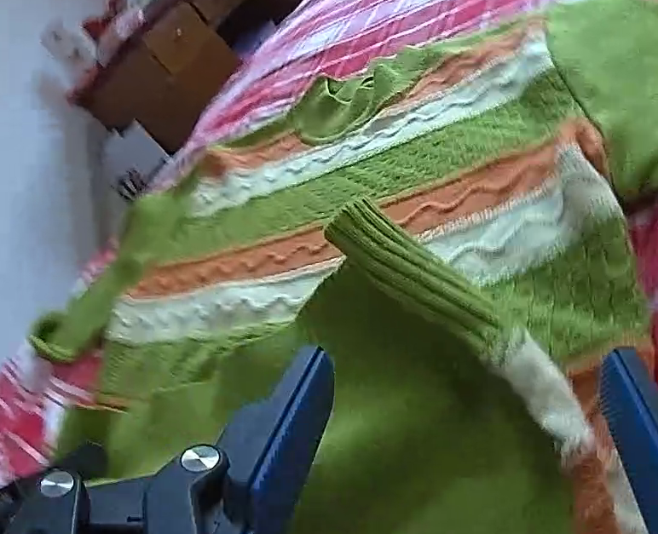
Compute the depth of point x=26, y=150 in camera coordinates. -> 181.7 cm
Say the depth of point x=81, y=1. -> 198.7 cm
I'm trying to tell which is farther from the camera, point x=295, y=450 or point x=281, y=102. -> point x=281, y=102
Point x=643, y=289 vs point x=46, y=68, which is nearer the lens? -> point x=643, y=289
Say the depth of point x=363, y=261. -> 17.5 cm
